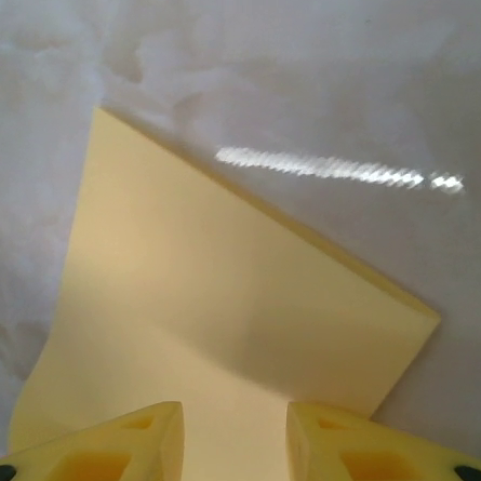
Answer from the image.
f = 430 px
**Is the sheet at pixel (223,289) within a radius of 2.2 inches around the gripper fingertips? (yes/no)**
yes

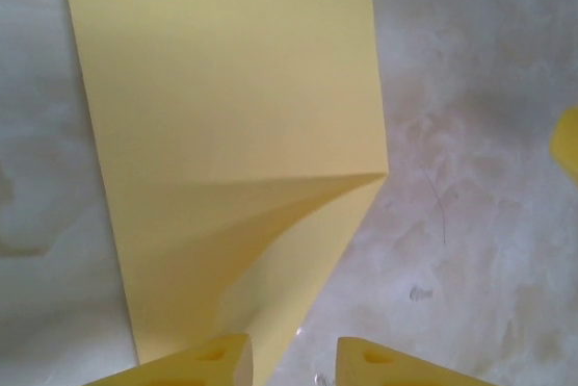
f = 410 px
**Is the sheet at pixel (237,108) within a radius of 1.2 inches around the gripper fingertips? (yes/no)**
no

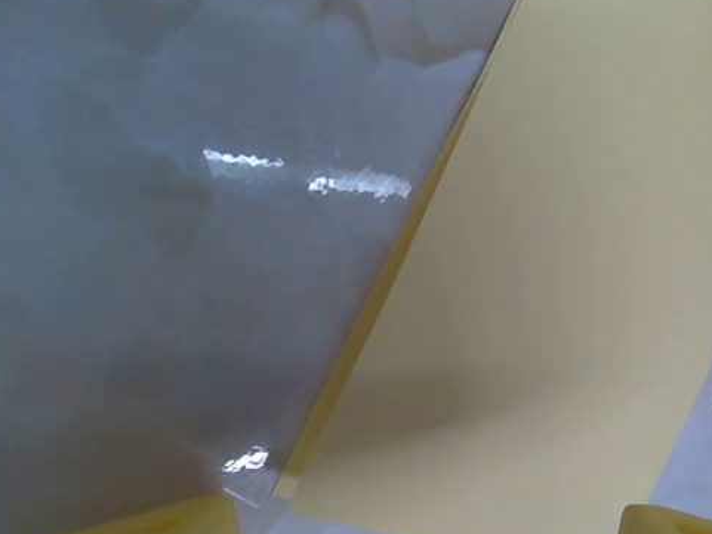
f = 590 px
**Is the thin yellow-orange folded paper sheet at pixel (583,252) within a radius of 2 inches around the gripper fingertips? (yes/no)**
no

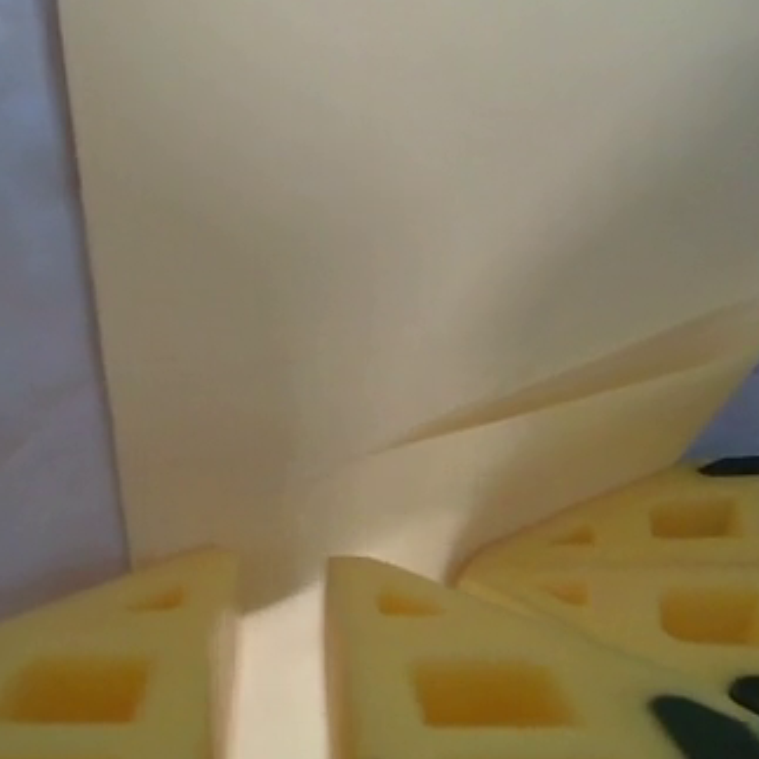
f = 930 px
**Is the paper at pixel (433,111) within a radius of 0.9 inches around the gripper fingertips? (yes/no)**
no

